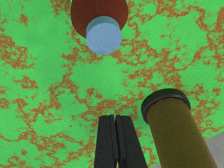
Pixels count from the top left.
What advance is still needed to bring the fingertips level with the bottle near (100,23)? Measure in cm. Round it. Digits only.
10
